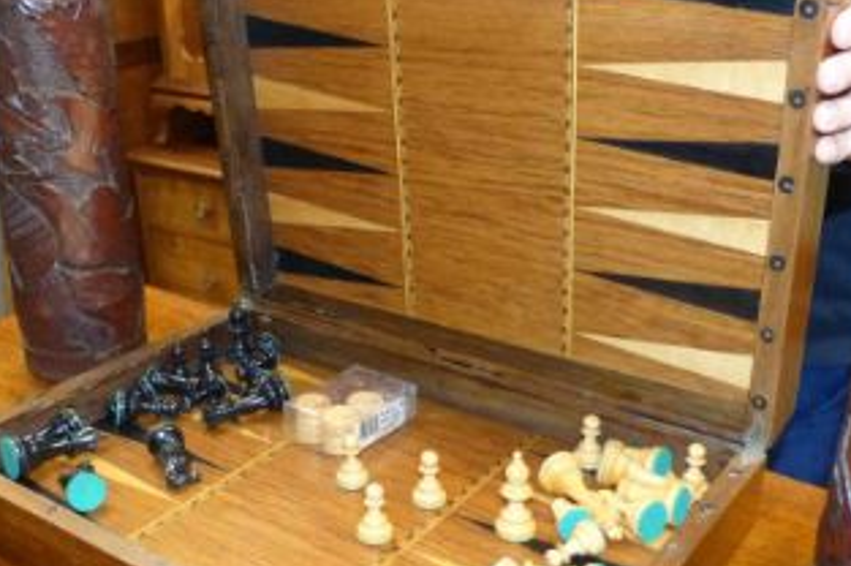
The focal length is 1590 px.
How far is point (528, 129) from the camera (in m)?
0.845
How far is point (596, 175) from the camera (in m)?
0.831
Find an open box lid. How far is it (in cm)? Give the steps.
Position in the image: (536, 137)
Opposite edges: (205, 39), (819, 213)
Size in pixels = √((819 − 205)² + (213 − 39)²) = 638 px
Real size ≈ 33.8 cm
Depth = focal length × real size ÷ size in pixels = 1590 × 33.8 ÷ 638 = 84.2 cm
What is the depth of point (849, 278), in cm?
95.3
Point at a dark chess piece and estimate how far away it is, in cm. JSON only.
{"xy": [44, 444], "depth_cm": 85.8}
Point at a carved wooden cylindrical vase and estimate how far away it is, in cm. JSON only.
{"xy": [58, 151], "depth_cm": 94.3}
